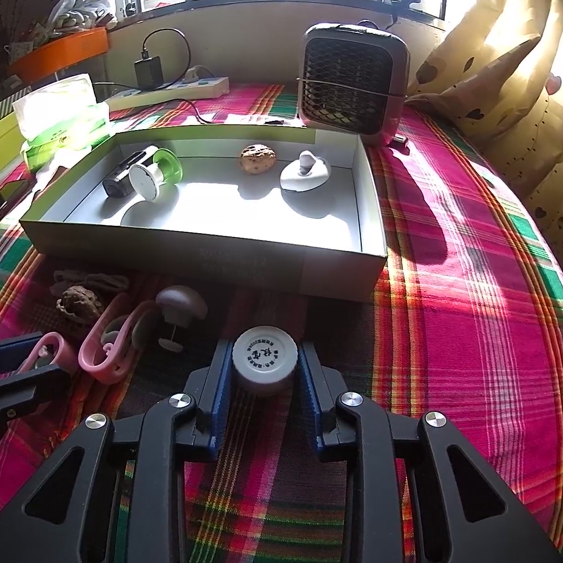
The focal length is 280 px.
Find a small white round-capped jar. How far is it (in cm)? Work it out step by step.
Pixel: (265, 358)
Endpoints: (255, 326), (276, 391)
Size in pixels = sqrt((276 - 255)^2 + (391 - 326)^2) = 68 px
Physical size ≈ 2.8 cm
Distance from the camera = focal length * physical size / size in pixels = 280 * 2.8 / 68 = 11.5 cm
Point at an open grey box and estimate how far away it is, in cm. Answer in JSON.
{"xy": [195, 253], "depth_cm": 13.5}
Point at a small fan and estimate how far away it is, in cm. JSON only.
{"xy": [353, 89], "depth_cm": 22.2}
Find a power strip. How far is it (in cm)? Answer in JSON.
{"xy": [173, 91], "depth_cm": 39.8}
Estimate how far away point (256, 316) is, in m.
0.14
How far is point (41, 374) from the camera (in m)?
0.09
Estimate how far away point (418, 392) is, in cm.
11.1
